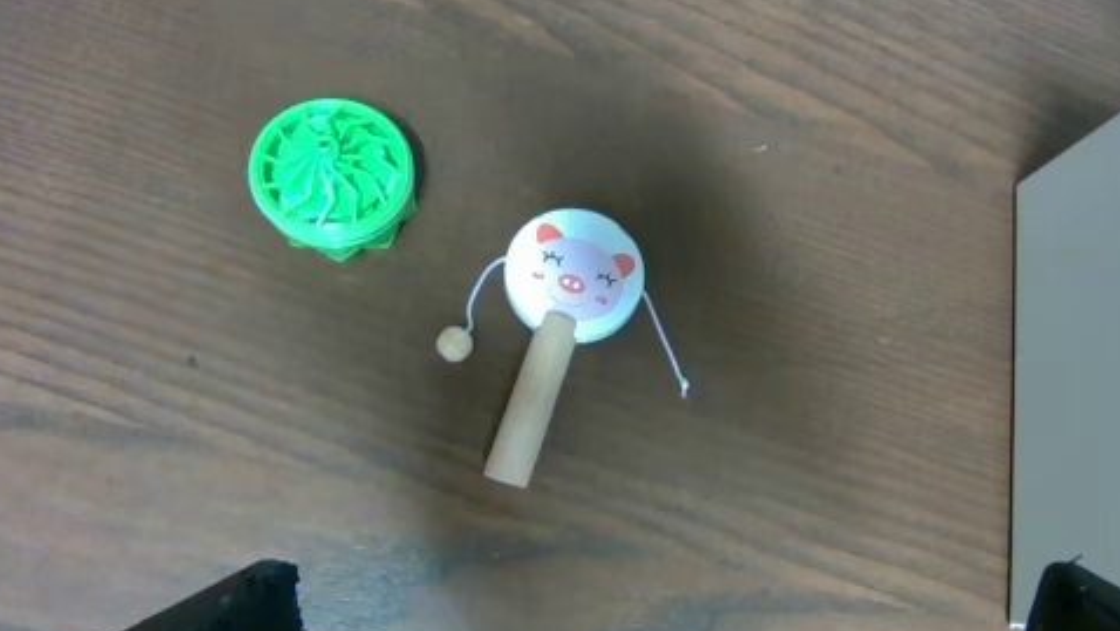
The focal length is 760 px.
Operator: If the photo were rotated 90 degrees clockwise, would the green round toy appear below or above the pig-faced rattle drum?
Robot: above
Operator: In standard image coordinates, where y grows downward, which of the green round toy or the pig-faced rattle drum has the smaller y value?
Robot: the green round toy
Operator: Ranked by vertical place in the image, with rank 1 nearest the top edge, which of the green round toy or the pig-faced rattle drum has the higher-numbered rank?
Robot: the pig-faced rattle drum
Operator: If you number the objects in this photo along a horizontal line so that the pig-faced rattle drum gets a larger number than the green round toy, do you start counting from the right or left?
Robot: left
